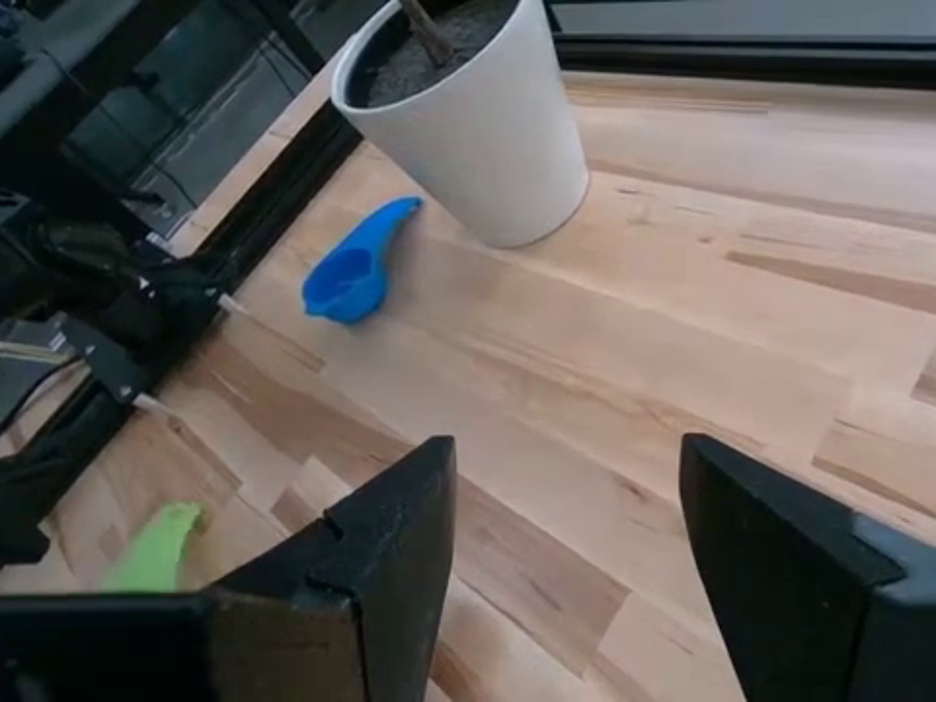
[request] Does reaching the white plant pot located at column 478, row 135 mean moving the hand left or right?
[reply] Left.
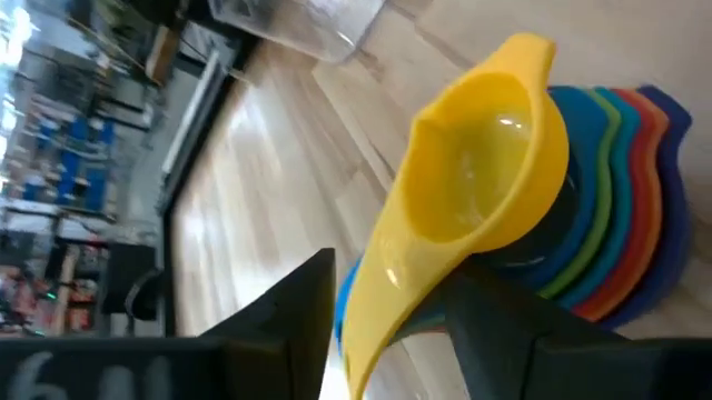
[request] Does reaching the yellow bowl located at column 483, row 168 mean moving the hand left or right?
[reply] Right.
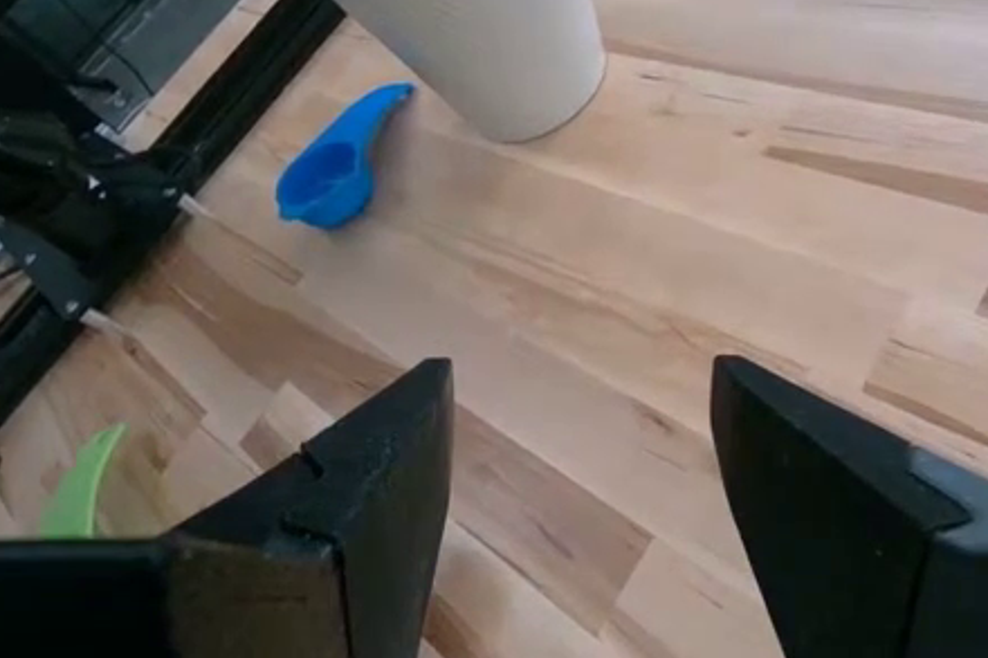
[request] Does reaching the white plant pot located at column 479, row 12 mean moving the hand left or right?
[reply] Left.
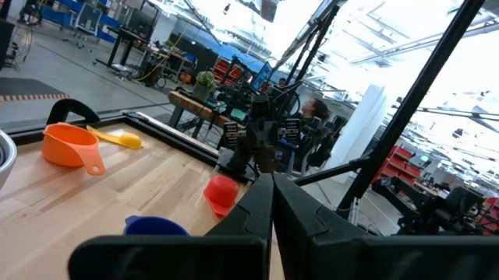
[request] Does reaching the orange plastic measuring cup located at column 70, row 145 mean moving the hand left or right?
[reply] Left.
